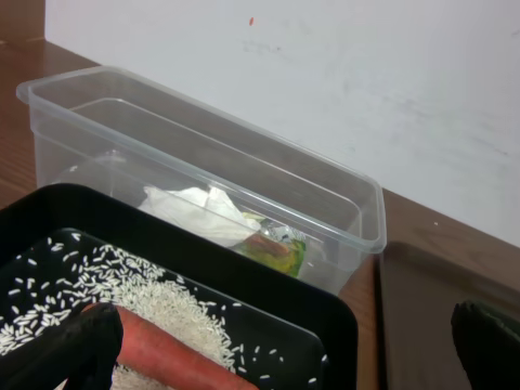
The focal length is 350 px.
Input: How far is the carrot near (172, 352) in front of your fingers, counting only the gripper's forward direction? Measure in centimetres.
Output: It's 8.0 centimetres.
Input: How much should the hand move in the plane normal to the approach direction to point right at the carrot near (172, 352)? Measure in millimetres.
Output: It's 70 millimetres to the left and 110 millimetres down in the gripper's frame.
